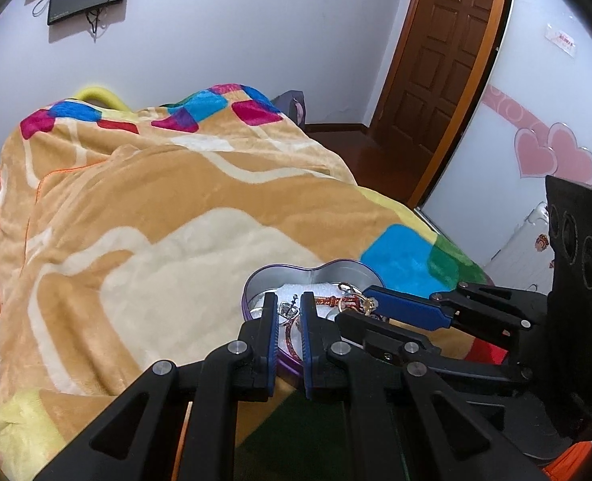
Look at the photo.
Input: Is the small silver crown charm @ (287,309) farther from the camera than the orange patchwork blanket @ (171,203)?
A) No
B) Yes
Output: A
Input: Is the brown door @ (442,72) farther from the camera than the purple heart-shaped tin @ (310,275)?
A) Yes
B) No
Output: A
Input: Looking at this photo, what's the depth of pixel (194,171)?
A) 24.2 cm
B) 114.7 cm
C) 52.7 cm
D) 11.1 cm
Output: A
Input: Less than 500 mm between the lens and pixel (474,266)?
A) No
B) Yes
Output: B
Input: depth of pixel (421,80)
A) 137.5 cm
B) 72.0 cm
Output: A
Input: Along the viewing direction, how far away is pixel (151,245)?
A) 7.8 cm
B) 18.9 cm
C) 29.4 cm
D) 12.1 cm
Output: B
